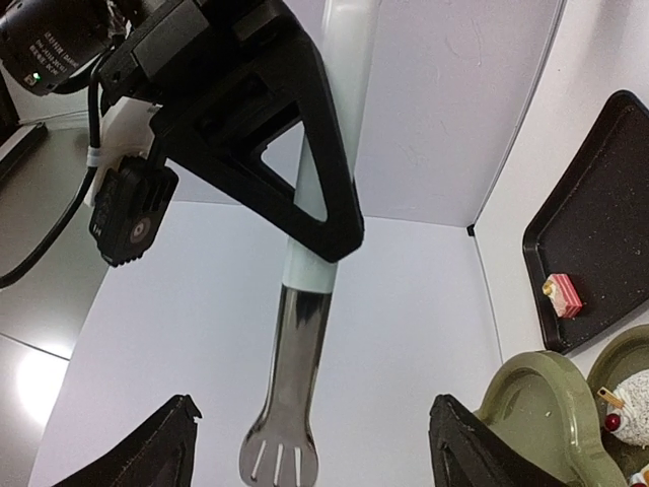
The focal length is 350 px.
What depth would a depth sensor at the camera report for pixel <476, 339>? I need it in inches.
26.1 in
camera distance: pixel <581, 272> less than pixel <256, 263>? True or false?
true
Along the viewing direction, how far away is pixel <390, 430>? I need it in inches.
21.3 in
